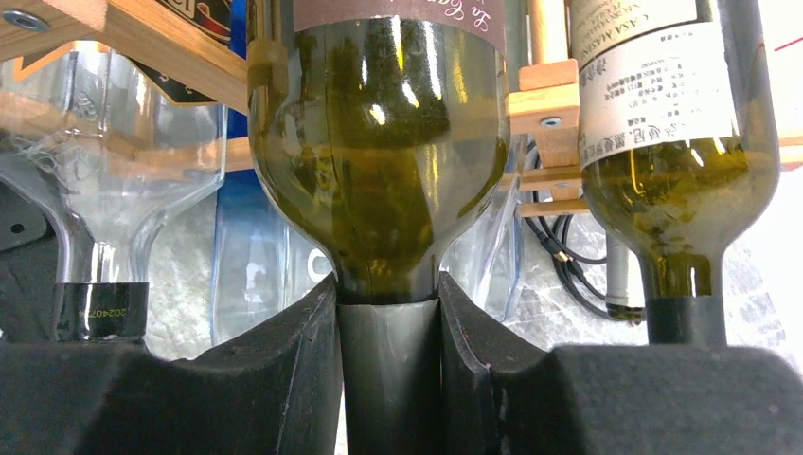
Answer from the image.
- lateral delta fingertips to the wine bottle seen at column 678, row 135
A) left: 10.6 centimetres
B) right: 10.6 centimetres
- B
- Determine the axial distance between the fingertips and the wine bottle seen at column 678, row 135.
A) 4.2 centimetres
B) 2.2 centimetres
- A
